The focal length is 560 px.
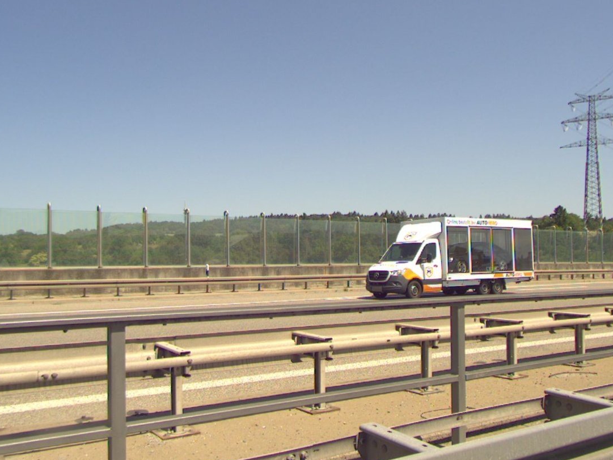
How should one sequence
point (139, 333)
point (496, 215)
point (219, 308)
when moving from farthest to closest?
point (496, 215) > point (219, 308) > point (139, 333)

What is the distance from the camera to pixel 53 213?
21406mm

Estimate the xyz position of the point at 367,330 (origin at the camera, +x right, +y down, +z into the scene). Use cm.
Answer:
(59, 96, 561)

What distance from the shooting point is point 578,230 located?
43.8 metres

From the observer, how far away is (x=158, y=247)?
56.9 m

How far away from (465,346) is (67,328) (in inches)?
299

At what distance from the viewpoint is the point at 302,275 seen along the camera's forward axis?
2692 cm

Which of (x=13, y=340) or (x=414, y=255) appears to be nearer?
(x=13, y=340)

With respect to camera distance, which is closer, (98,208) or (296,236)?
(98,208)

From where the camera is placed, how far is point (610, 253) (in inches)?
1809

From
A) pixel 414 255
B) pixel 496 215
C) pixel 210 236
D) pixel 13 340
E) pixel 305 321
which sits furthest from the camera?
pixel 210 236

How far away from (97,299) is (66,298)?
154 cm

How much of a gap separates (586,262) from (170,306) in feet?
122

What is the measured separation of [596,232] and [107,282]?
124 feet

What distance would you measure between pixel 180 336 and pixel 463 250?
15.7 metres

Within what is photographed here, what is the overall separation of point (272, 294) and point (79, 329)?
11.6 meters

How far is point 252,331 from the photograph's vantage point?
35.0 ft

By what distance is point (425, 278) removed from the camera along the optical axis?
21.6 meters

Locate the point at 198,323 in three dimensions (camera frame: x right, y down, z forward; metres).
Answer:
(-2.37, 1.94, 11.96)

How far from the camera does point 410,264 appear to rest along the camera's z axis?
2194 centimetres

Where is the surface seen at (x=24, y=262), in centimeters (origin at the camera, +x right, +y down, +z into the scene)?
(-1102, 120, 2080)

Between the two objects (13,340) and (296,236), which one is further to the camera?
(296,236)

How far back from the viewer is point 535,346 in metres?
8.67
